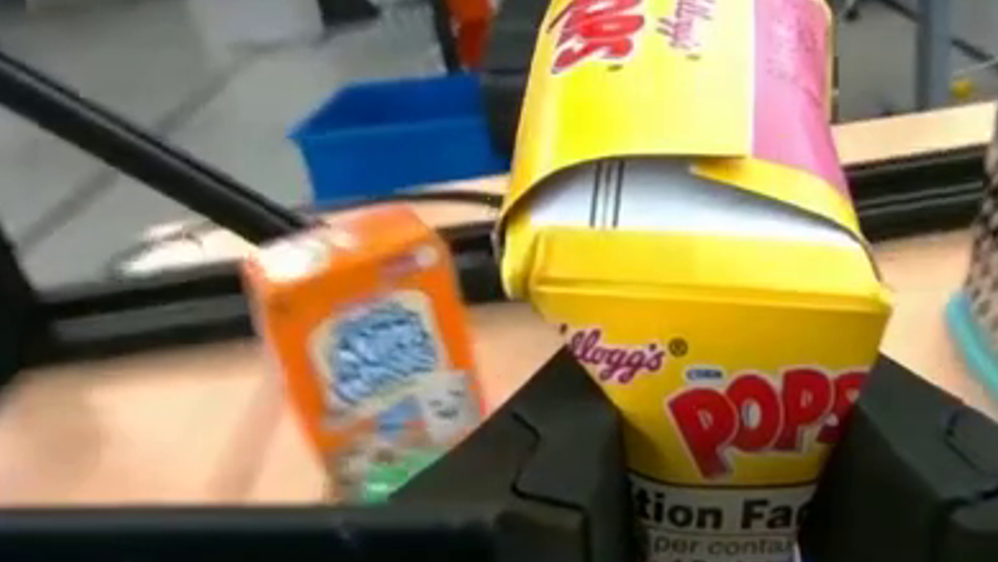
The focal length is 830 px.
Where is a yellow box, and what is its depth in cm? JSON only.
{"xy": [683, 252], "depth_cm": 7.4}
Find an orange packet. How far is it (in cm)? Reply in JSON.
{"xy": [352, 283], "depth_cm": 32.2}
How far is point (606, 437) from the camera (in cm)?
6.8
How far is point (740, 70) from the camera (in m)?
0.085
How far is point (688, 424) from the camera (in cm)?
7.8
